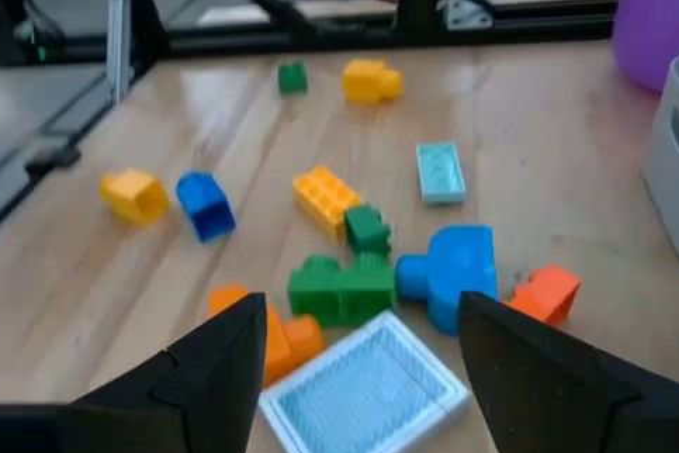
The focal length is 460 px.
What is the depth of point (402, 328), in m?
0.26
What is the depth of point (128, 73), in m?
0.60
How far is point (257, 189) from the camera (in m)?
0.40
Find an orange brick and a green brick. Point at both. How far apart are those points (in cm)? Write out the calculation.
Orange brick: pixel (541, 297), depth ≈ 24.4 cm
Green brick: pixel (366, 228), depth ≈ 30.0 cm
Difference in the image plane ≈ 9.7 cm
Depth difference = 30.0 − 24.4 = 5.6 cm
Total distance = √(difference in the image plane² + depth difference²) = √(9.7² + 5.6²) = 11.2 cm
